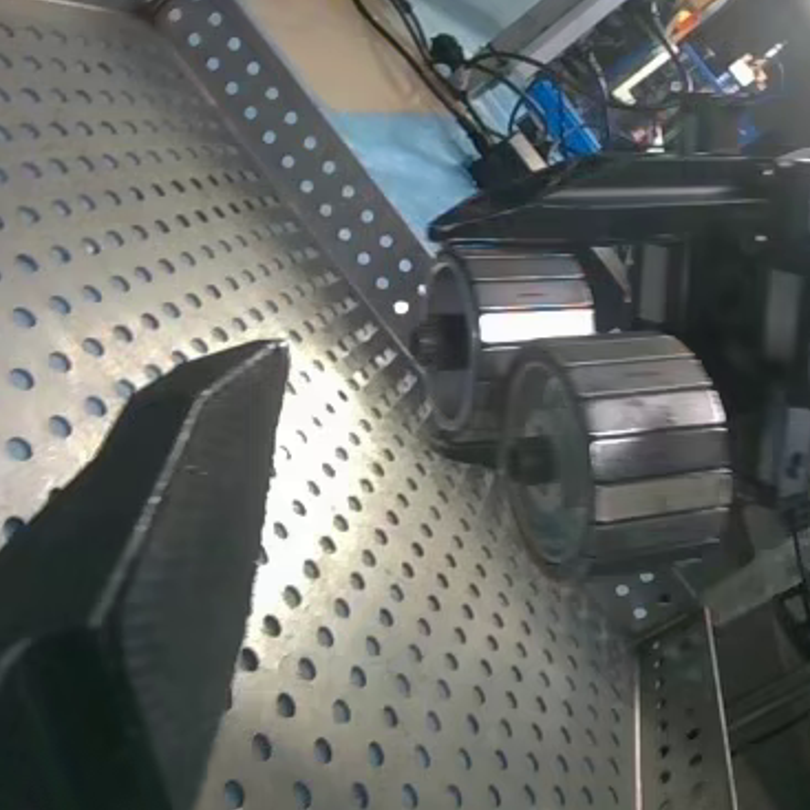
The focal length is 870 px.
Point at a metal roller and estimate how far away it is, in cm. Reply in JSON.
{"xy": [614, 449], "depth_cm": 11.6}
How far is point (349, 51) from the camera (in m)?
0.688
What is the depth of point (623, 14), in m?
0.902
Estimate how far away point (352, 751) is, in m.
0.217
